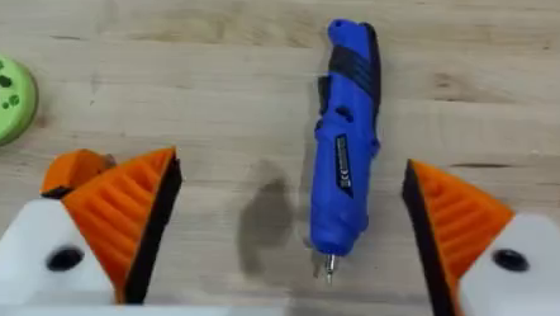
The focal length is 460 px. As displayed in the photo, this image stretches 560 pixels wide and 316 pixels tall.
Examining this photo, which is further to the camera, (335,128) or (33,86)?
(33,86)

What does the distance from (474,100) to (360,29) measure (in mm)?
127

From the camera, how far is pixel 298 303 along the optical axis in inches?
15.96

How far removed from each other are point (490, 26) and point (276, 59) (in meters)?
0.207

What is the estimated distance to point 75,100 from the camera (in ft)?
1.432

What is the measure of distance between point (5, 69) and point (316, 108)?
0.946 ft

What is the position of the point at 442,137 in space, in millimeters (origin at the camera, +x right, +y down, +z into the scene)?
(148, -19, 423)

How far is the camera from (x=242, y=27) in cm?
44.3

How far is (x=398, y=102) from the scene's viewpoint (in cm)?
42.8

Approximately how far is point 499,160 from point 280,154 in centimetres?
19.7

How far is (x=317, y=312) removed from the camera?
1.325 ft

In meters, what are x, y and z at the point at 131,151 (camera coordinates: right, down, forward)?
(-0.137, -0.006, 0.427)

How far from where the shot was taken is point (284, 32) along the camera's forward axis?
441mm

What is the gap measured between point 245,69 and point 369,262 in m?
0.208

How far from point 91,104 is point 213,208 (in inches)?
6.03

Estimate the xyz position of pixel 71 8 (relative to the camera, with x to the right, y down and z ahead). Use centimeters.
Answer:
(-20.7, -14.9, 45.0)

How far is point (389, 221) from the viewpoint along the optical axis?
0.413 meters

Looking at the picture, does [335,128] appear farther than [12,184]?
No

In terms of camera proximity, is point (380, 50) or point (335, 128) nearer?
point (335, 128)

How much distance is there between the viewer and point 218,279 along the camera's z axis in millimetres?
410

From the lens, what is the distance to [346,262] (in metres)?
0.409
